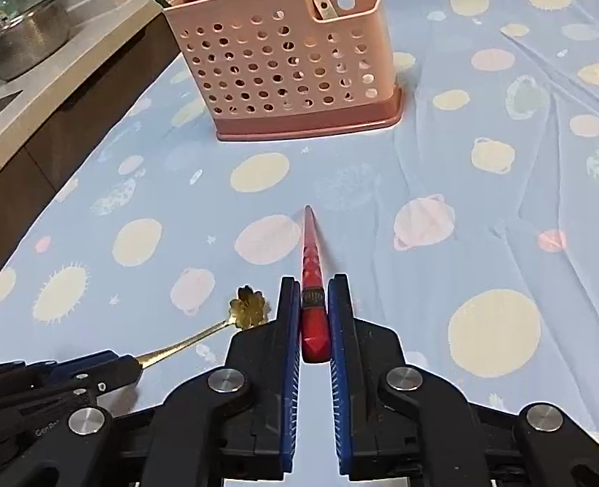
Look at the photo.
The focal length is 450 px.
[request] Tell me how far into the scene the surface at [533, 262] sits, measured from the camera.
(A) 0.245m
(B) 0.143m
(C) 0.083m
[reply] A
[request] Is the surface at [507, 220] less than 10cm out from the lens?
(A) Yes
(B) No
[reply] B
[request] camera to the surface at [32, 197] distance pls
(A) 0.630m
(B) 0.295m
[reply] A
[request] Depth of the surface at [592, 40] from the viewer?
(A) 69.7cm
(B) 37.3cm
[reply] B
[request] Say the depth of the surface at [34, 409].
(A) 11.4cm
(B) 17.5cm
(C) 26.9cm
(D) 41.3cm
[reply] B
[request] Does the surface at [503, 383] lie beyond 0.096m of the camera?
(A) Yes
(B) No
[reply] A
